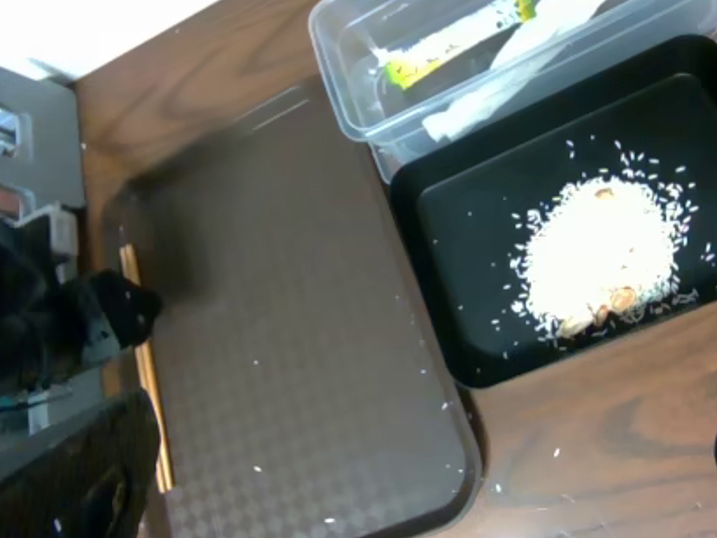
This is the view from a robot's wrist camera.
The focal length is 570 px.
Query: In this wrist-cam shot, is the black tray @ [667, 104] on the left or the right side of the fingers?
Result: Right, I think.
Query: Say the move that gets the fingers lined up with the brown tray @ [326, 460]. In centimetres, please. Round it.
Result: Needs 8 centimetres left and 29 centimetres down to point at the brown tray @ [326, 460].
